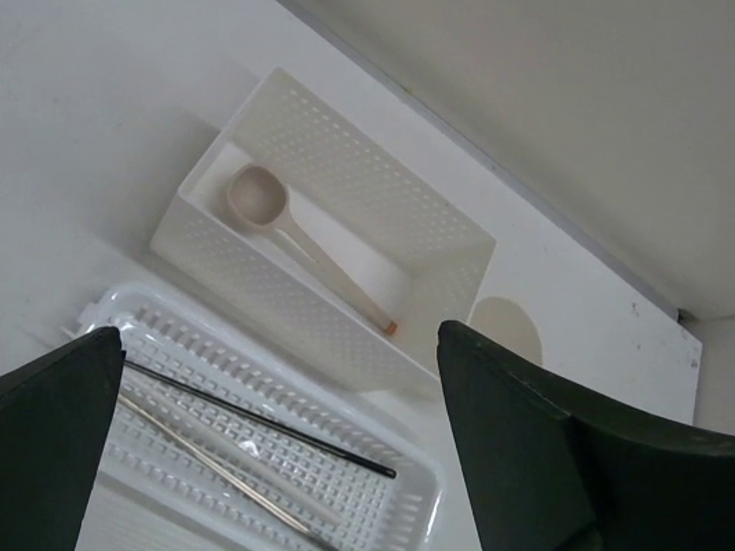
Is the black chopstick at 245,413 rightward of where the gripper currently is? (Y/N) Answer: N
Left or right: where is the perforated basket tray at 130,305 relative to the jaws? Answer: left
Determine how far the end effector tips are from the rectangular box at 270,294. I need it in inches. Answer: 7.9 inches
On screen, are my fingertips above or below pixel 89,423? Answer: above
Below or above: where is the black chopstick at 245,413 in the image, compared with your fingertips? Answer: below
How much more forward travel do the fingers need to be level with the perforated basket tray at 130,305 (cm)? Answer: 12.5 centimeters
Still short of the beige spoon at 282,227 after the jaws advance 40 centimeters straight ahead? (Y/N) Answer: N
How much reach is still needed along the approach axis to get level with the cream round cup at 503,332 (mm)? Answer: 148 millimeters
